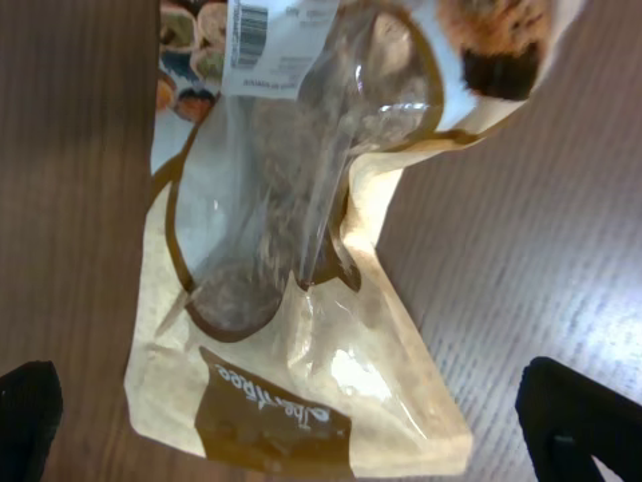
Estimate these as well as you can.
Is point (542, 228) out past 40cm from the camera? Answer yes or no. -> No.
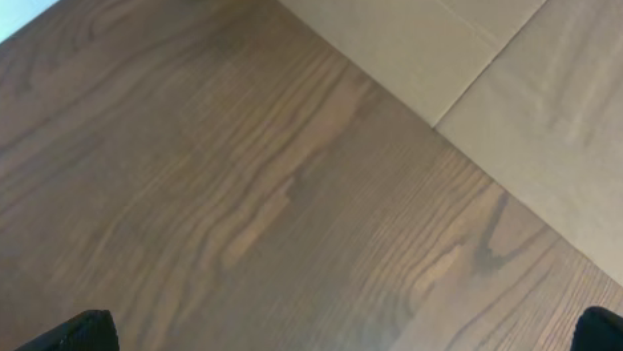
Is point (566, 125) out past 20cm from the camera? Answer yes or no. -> Yes.
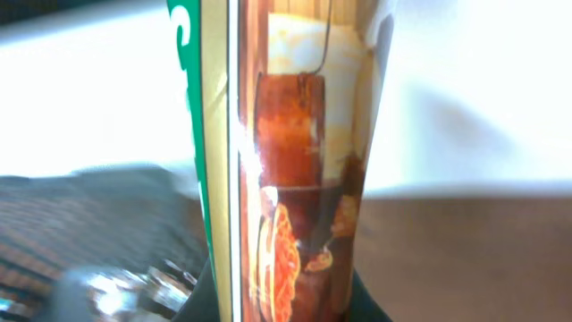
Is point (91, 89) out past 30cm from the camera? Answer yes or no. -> Yes.
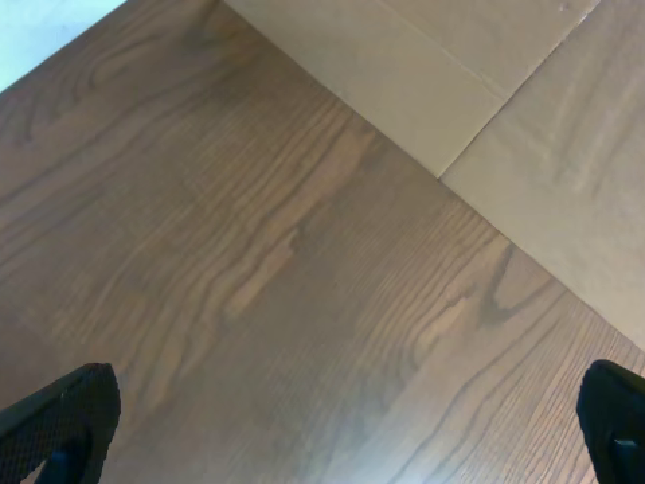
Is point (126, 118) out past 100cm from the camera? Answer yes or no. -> No.
